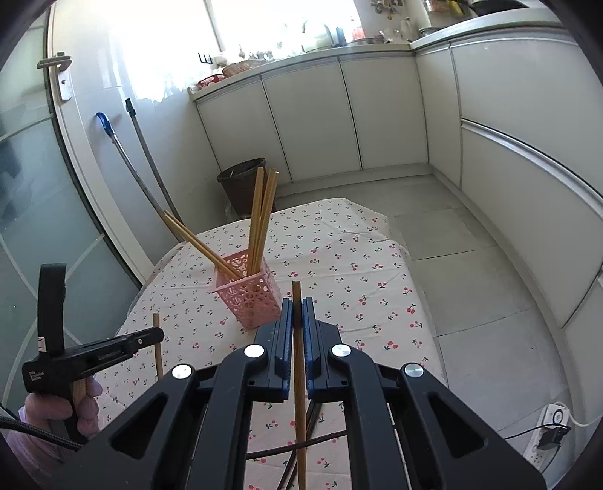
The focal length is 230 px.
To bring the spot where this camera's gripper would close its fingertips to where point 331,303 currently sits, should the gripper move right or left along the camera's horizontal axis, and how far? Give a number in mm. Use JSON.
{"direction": "right", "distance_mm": 51}

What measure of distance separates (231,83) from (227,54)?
0.71 m

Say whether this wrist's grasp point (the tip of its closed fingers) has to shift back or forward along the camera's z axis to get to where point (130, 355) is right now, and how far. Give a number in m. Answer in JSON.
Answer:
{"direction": "forward", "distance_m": 0.020}

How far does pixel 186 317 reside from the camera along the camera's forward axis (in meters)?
0.40

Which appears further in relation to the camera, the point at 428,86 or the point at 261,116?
the point at 261,116

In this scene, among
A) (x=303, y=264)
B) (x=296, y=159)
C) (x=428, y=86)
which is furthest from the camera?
(x=296, y=159)

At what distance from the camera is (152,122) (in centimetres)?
72.2

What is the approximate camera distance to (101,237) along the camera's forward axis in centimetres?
42.6

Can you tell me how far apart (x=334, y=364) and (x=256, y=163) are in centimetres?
123.4

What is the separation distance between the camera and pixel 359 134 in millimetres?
1071

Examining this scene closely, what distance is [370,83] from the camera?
88.8 centimetres

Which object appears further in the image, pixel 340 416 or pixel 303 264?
pixel 303 264

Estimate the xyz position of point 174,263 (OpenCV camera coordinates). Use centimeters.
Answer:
(-34.1, 4.0, 57.8)

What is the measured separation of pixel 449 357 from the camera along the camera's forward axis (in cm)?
42.2

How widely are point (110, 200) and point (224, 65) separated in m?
1.46

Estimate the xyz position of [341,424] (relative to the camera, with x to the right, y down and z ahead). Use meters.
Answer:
(0.048, 0.193, 0.199)

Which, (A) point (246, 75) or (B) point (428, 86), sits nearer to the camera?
(B) point (428, 86)

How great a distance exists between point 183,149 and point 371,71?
990mm

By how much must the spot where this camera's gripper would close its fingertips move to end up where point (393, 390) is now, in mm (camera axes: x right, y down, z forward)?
(29, 8, -70)

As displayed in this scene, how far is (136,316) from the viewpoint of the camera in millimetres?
434

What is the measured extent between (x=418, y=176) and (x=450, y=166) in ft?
1.07

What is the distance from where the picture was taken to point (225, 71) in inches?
38.98

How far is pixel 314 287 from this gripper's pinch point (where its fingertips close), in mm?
254

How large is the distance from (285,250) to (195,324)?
230 millimetres

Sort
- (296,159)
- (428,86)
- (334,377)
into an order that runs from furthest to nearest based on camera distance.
(296,159) > (428,86) > (334,377)

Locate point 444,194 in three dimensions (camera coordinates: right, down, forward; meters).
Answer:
(0.730, -0.274, 0.969)

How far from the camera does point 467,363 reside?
389 mm
